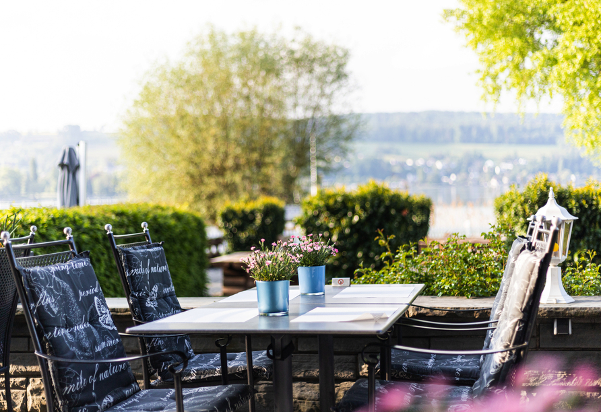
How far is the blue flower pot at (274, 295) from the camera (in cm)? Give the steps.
Edges: (271, 280), (271, 315)
Physical size ≈ 14.2 cm
Size in pixels = 315 − 280 = 35 px
Focal length ≈ 550 px
Distance = focal length × physical size / size in pixels = 550 × 14.2 / 35 = 223.1 cm
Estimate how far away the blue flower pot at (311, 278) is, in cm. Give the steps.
Edges: (311, 266), (311, 295)
Physical size ≈ 14.9 cm
Size in pixels = 295 − 266 = 29 px
Distance = focal length × physical size / size in pixels = 550 × 14.9 / 29 = 282.6 cm
